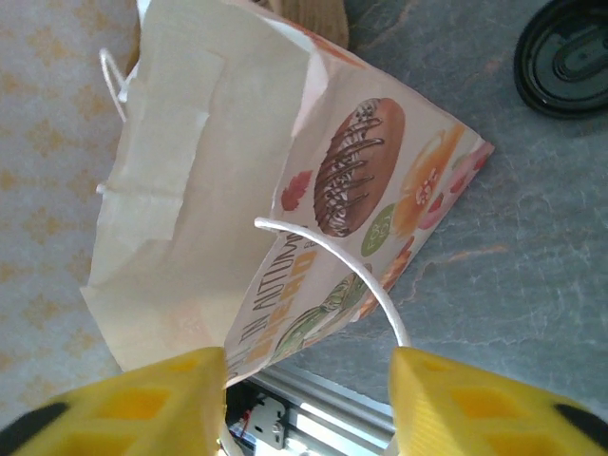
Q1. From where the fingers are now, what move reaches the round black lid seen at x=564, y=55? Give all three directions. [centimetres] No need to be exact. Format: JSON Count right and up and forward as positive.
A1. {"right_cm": 19, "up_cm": 7, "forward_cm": 24}

